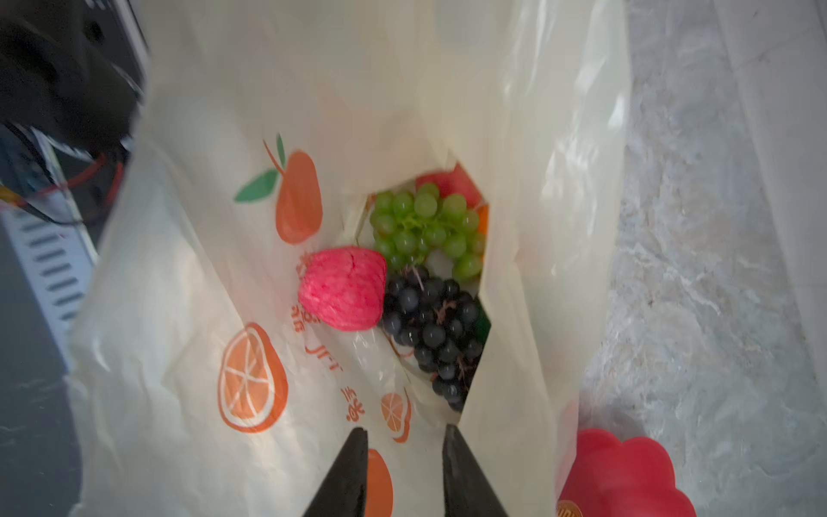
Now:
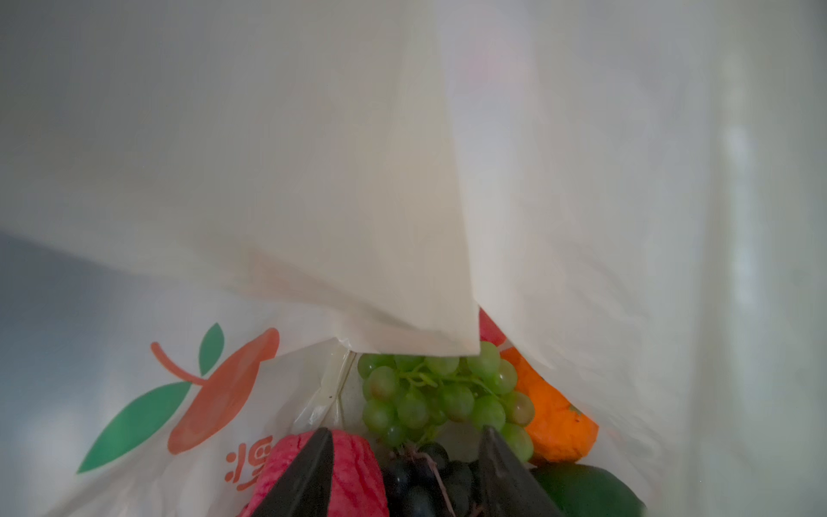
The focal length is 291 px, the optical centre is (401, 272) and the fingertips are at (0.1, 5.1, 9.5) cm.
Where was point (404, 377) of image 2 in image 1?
[400, 222]
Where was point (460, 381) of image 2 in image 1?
[439, 225]
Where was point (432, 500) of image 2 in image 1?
[417, 293]
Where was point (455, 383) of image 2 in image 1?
[435, 226]
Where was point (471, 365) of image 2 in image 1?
[446, 212]
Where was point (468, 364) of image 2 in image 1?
[444, 212]
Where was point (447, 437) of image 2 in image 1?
[432, 260]
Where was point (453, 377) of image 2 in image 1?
[434, 221]
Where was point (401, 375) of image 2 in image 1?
[398, 221]
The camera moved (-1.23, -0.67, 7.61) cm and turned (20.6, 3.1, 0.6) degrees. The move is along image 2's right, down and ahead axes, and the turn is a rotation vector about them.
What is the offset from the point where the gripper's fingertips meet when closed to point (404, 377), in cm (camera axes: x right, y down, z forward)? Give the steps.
In image 1: (400, 222)
Lens distortion: small, but non-square pixels can throw off triangulation
Estimated depth ≈ 16.3 cm
Right of the camera ≈ 0.1 cm
Down from the camera ≈ 5.5 cm
Offset = (right, down, depth) − fingertips = (0.1, 5.5, 16.3) − (0.1, 5.1, 9.5) = (0.0, 0.4, 6.8) cm
Between the fingers? no
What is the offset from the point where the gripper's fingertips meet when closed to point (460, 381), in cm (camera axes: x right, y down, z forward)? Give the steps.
In image 1: (439, 225)
Lens distortion: small, but non-square pixels can throw off triangulation
Estimated depth ≈ 15.7 cm
Right of the camera ≈ 3.2 cm
Down from the camera ≈ 5.5 cm
Offset = (right, down, depth) − fingertips = (3.2, 5.5, 15.7) − (0.1, 5.1, 9.5) = (3.1, 0.4, 6.2) cm
Between the fingers? no
